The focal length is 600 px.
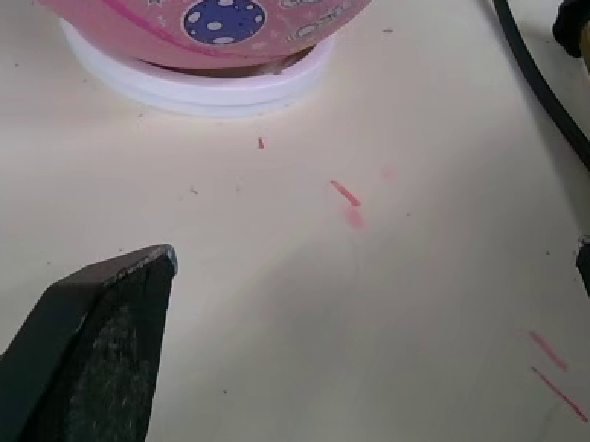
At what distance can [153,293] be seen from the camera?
0.309 feet

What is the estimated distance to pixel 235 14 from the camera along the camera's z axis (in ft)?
0.564

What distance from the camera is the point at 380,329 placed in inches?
7.30

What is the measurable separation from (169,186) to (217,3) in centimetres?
6.6

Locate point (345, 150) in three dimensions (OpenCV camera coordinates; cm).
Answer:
(2.0, -2.8, 23.3)

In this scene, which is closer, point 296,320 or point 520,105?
point 296,320

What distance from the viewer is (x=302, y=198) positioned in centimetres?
21.4

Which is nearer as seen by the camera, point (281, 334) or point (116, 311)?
point (116, 311)

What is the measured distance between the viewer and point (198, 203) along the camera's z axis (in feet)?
0.667

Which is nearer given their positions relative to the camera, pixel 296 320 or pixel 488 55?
pixel 296 320

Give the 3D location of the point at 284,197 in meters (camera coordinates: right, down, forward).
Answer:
(-0.004, -0.009, 0.213)

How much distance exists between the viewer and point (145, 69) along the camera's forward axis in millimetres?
218

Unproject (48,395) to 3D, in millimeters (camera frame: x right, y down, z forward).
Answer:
(-24, 17, 60)

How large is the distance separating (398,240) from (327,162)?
0.041 metres

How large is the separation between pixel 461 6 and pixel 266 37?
179 millimetres

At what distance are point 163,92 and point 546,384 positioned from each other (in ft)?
0.535

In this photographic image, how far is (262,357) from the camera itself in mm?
171

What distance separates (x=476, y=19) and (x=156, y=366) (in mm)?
285

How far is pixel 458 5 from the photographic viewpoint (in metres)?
0.322

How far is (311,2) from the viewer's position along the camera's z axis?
181 millimetres

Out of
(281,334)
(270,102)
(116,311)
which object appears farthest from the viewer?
(270,102)

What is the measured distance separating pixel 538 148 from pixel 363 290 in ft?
0.392

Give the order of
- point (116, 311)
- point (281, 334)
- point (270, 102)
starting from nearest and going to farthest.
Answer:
point (116, 311), point (281, 334), point (270, 102)
